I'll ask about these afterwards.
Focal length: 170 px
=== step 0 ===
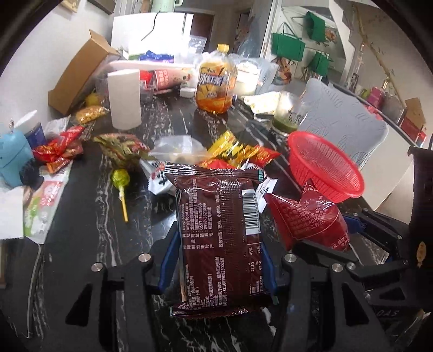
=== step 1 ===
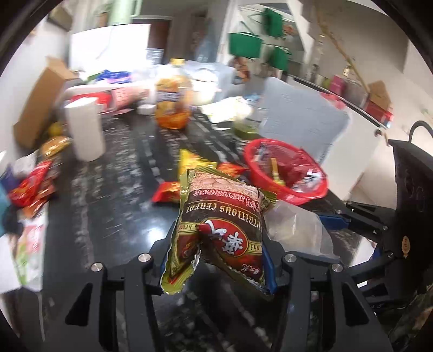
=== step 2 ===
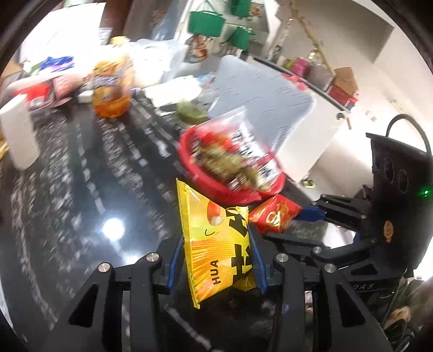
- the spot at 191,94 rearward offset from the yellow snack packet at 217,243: 22.4 cm.
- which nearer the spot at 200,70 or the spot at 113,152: The spot at 113,152.
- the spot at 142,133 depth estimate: 31.5 cm.
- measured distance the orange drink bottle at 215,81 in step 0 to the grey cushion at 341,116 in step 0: 53.9 cm.
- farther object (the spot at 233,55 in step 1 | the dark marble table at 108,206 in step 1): The spot at 233,55 in step 1.
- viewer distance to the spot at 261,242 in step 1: 8.9 cm.
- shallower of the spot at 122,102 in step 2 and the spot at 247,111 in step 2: The spot at 122,102 in step 2.
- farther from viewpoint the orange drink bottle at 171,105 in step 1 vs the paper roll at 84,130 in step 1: The orange drink bottle.
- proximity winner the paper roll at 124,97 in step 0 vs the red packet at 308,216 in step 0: The red packet.
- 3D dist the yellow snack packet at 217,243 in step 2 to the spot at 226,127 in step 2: 21.1 cm.
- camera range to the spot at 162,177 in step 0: 19.0 cm.
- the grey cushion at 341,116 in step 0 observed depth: 50.3 cm.
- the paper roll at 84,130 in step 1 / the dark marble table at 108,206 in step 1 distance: 17.2 cm.
